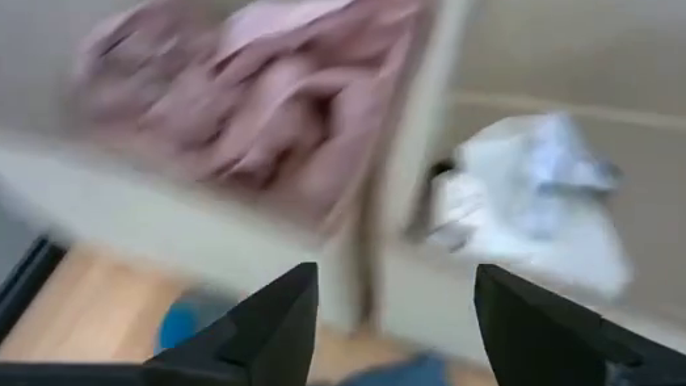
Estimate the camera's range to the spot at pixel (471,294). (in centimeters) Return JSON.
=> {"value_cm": 18.9}
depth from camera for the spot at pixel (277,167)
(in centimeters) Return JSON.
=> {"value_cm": 30.2}
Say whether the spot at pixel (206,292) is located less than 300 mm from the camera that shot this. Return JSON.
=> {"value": false}
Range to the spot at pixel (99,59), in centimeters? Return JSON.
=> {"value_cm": 34.9}
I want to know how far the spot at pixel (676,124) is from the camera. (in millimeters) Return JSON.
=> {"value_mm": 399}
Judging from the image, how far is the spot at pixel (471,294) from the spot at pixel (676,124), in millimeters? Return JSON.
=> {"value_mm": 352}
